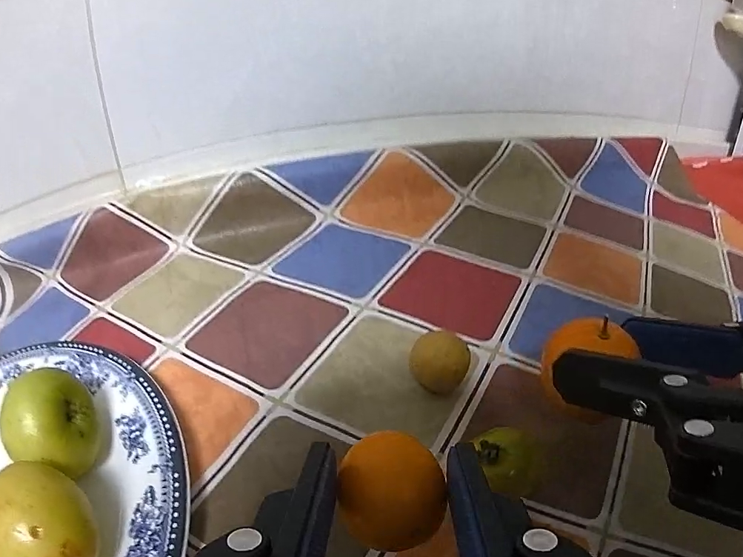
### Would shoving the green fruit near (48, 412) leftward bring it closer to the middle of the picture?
no

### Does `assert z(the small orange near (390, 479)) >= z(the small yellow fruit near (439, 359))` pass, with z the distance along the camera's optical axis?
no

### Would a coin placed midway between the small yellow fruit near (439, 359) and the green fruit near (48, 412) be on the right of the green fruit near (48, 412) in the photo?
yes

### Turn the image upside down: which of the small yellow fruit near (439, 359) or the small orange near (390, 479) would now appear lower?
the small yellow fruit

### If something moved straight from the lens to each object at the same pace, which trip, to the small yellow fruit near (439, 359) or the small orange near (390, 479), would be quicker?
the small orange

